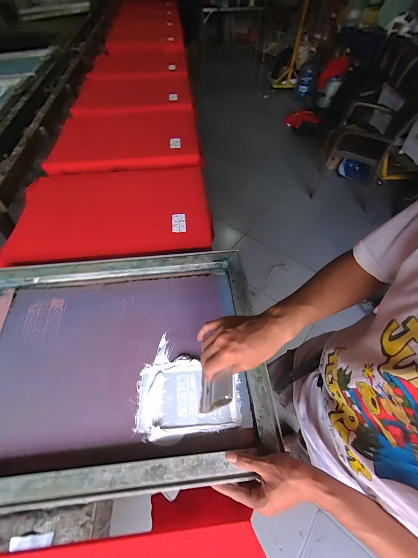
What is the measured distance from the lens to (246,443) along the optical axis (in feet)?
1.385

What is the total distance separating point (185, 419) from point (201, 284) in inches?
12.12

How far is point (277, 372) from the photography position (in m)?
0.701

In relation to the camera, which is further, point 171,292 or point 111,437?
point 171,292

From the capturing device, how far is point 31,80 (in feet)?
4.003

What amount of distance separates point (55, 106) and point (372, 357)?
4.953ft

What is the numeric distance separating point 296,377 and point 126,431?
40.4 centimetres

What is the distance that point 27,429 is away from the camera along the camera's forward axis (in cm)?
43.6

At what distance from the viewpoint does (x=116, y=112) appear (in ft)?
3.736

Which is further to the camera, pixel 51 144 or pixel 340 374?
pixel 51 144

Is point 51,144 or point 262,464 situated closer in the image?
point 262,464

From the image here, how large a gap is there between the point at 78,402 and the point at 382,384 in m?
0.517

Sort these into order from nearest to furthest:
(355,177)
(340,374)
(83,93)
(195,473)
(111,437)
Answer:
(340,374), (195,473), (111,437), (83,93), (355,177)

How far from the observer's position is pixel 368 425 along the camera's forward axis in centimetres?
29.4

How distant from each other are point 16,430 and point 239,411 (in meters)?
0.422

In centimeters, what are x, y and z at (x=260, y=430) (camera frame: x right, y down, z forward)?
(9.1, 26.9, 40.9)

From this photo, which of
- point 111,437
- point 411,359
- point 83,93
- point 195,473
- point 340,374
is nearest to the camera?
point 411,359

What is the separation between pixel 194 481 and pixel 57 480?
221mm

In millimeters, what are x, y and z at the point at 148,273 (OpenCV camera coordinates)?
(-161, -15, 612)

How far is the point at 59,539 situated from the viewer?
715 mm

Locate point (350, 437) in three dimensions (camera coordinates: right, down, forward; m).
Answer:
(0.190, 0.213, 0.310)

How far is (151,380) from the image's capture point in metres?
0.477

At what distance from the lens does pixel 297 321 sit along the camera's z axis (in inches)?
13.72
